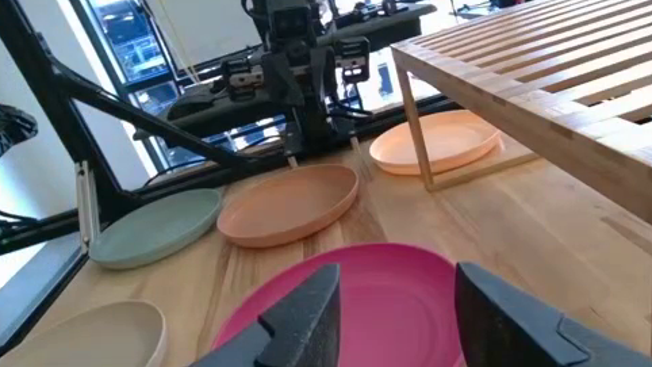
**Question:** How far away from the viewer does the surface at (264, 217) sit in centimeters?
**Answer:** Roughly 58.4 cm

**Question:** How far away from the viewer does the surface at (606, 156) sit in centimeters?
**Answer:** Roughly 13.3 cm

**Question:** How far away from the viewer does the surface at (537, 257) sit in centimeters?
**Answer:** Roughly 34.5 cm

**Question:** How far away from the viewer does the surface at (336, 190) sit in centimeters?
**Answer:** Roughly 58.8 cm

**Question:** How far away from the viewer does the surface at (528, 178) sit in centimeters?
**Answer:** Roughly 46.4 cm

**Question:** How far away from the viewer does the surface at (96, 52) sit in centimeters?
**Answer:** Roughly 321.0 cm

**Question:** depth of the surface at (99, 6)
Answer in centimeters.
**Answer:** Roughly 316.7 cm

**Question:** If you stretched a string from the surface at (336, 190) straight to the surface at (528, 178), how long would it be in centimeters?
**Answer:** Roughly 24.1 cm

